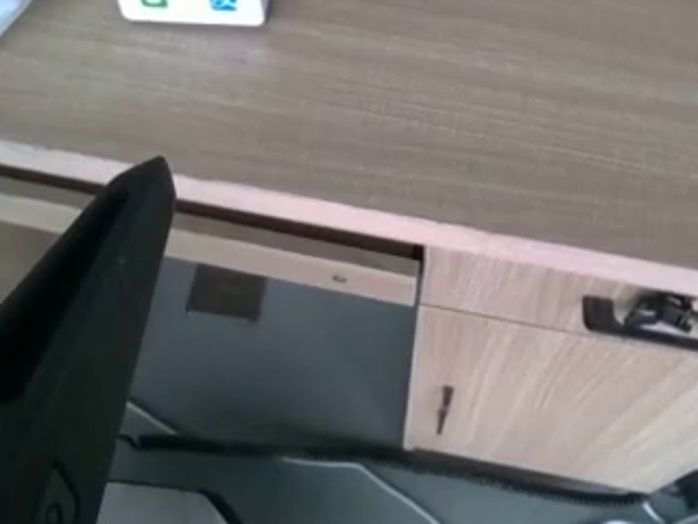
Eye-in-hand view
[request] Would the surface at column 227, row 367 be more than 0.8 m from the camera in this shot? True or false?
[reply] True.
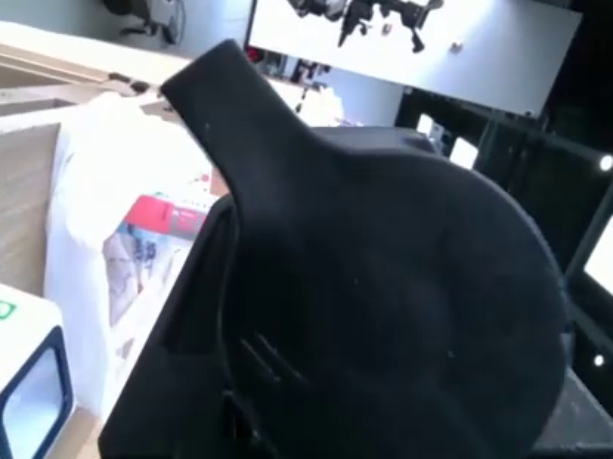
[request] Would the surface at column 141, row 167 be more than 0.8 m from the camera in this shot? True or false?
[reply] False.
